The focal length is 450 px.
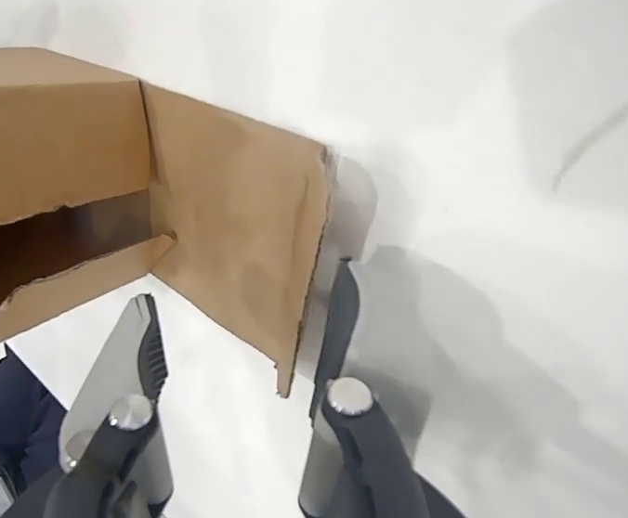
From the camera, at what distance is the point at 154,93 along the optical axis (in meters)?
0.147

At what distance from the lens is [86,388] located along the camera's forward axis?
87 mm

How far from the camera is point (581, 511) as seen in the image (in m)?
0.102

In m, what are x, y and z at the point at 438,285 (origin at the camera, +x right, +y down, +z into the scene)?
(0.028, 0.007, 0.107)

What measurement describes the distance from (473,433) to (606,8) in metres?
0.092

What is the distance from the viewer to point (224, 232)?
14.0cm

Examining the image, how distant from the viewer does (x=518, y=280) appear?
9.6cm

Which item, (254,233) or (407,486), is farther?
(254,233)

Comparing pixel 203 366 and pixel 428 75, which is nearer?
pixel 428 75

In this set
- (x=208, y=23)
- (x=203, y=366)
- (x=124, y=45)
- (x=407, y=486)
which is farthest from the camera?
(x=203, y=366)

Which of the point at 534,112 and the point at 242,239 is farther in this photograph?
the point at 242,239

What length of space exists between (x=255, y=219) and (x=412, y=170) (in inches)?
1.85

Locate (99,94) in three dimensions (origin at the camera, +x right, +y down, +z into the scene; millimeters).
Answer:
(-69, -53, 137)

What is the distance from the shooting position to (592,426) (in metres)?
0.095

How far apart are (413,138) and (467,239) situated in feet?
0.080

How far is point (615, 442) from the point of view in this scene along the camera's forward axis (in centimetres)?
9.3

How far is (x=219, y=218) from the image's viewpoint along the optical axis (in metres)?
0.139

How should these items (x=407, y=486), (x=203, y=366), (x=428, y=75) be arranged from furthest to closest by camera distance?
(x=203, y=366)
(x=428, y=75)
(x=407, y=486)

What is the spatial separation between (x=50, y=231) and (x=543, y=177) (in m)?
0.169

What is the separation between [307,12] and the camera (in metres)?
0.106

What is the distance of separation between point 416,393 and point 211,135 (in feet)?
0.307

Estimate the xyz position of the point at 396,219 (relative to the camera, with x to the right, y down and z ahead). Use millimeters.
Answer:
(18, -9, 109)

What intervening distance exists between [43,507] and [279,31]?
0.378 feet
